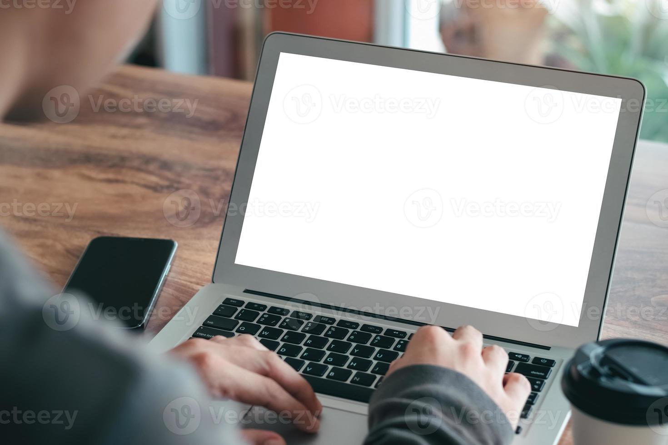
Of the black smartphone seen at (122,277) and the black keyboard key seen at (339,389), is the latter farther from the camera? No
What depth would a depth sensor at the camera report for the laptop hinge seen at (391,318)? About 85.6 centimetres
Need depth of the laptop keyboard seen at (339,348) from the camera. About 81.6 centimetres
